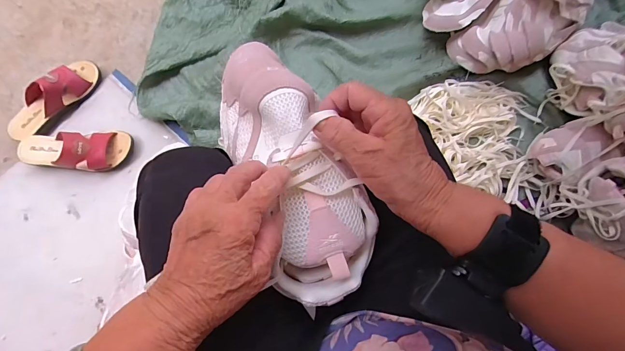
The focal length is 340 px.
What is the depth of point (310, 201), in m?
0.292
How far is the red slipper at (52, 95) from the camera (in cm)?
75.7
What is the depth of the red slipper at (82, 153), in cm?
72.7
